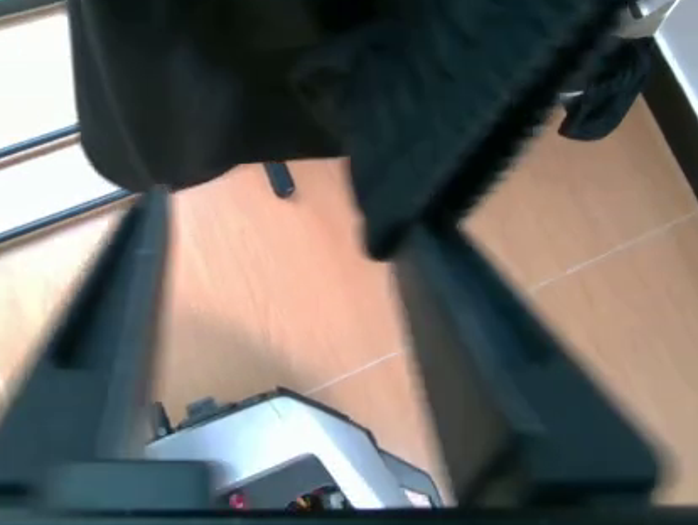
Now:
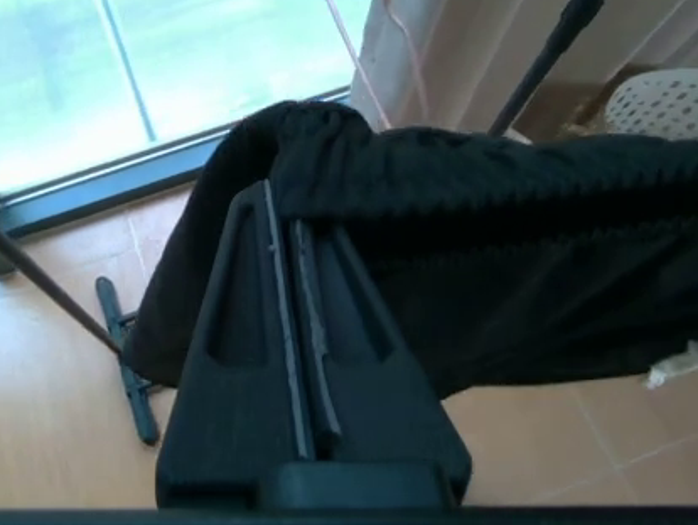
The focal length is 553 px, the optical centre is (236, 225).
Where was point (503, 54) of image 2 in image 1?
out of view
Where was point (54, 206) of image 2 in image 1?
out of view
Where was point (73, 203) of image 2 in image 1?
out of view
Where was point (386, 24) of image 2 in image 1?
out of view
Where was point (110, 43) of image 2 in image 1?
out of view
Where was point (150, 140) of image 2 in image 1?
out of view
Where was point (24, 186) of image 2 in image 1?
out of view
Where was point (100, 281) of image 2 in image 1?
out of view
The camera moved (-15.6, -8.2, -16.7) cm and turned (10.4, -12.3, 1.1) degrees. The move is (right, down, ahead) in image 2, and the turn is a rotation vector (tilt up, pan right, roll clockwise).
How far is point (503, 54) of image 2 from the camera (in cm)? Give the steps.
Same point in image 1: out of view, so can't triangulate
Depth ≈ 96.5 cm
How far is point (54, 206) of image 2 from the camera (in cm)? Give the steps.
Same point in image 1: out of view, so can't triangulate
Depth ≈ 143.1 cm
